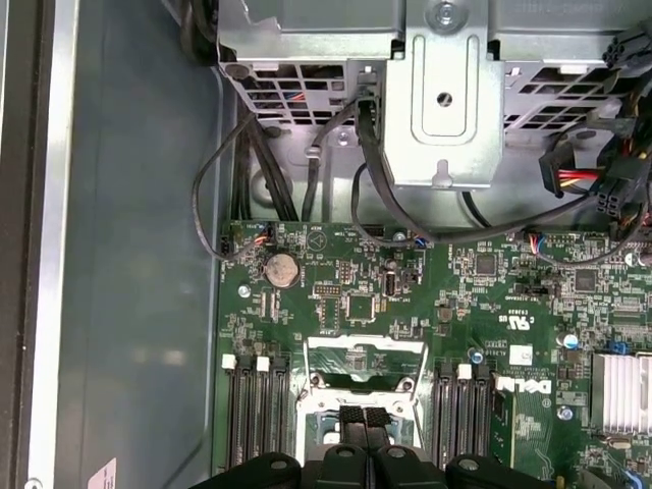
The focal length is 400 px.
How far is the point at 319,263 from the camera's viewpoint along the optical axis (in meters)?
0.249

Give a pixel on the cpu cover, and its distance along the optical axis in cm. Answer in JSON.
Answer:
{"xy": [365, 342], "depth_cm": 24.6}

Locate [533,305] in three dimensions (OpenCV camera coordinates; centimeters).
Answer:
(12.4, 3.3, 23.9)

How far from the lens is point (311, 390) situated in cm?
24.0

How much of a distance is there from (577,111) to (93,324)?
0.820ft

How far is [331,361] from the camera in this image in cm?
24.7

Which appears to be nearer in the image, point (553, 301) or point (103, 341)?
point (103, 341)

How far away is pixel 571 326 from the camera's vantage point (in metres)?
0.236

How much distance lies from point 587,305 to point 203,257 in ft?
0.746

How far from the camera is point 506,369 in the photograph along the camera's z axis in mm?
239

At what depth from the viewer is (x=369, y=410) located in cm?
14.7

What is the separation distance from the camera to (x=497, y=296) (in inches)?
9.47

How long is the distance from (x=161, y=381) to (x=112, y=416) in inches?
1.55

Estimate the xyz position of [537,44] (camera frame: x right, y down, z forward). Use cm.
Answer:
(8.7, -8.5, 16.4)

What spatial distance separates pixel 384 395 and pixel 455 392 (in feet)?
0.142

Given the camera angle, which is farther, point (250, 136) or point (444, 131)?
point (250, 136)

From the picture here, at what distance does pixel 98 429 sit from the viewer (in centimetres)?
13.8

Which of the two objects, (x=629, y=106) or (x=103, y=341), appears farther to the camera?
(x=629, y=106)
